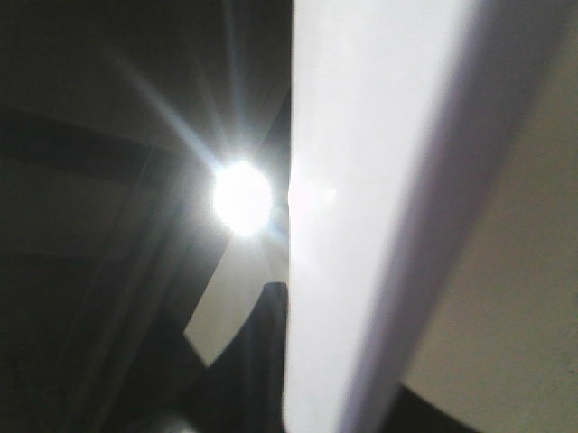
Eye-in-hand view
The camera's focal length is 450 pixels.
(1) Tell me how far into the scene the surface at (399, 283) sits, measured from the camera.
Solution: 5 centimetres.
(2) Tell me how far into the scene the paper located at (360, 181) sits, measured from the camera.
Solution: 5 centimetres.
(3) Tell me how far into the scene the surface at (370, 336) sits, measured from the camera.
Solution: 6 centimetres.
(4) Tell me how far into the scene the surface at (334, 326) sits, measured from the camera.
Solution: 8 centimetres.
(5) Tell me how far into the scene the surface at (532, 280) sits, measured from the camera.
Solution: 54 centimetres.
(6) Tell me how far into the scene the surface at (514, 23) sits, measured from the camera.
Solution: 4 centimetres.
